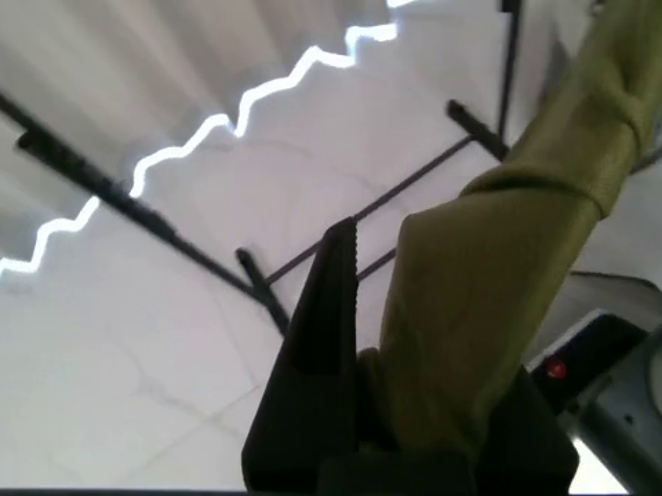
[request] Check whether the distance from the camera to the point at (x=480, y=153) is below 2.7 meters. Write 1 for yes and 0 for no.
[reply] 1
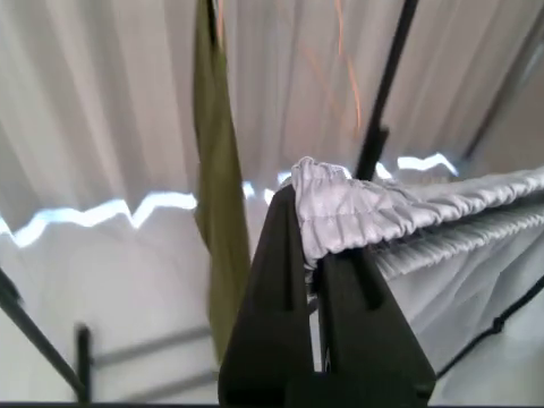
[request] Check whether the distance from the camera to the point at (x=155, y=271) is below 2 meters. Write 1 for yes and 0 for no.
[reply] 1
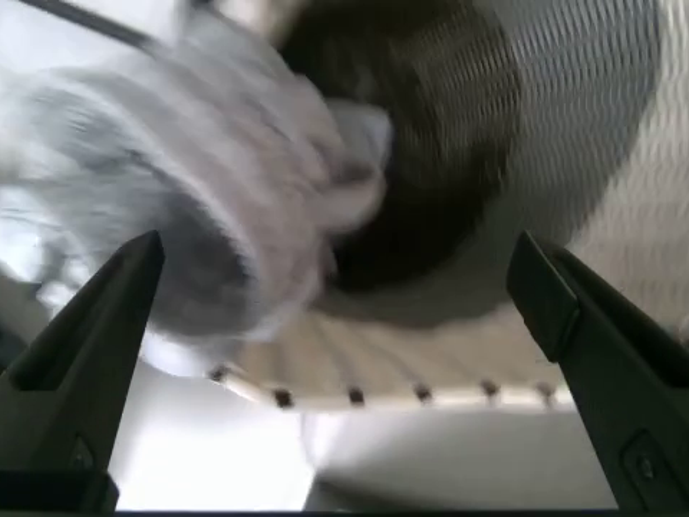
[request] Check whether the distance from the camera to the point at (x=513, y=79) is below 0.3 meters. Write 1 for yes and 0 for no.
[reply] 0
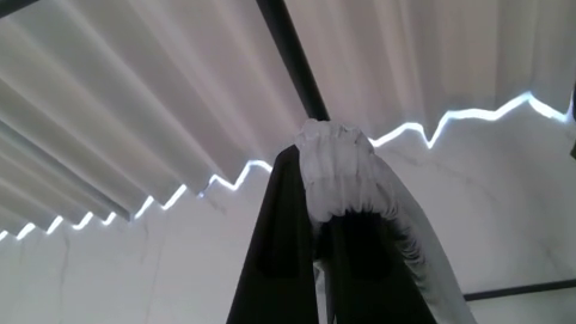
[request] Check whether the distance from the camera to the point at (x=206, y=292) is below 3 meters. Write 1 for yes and 0 for no.
[reply] 1
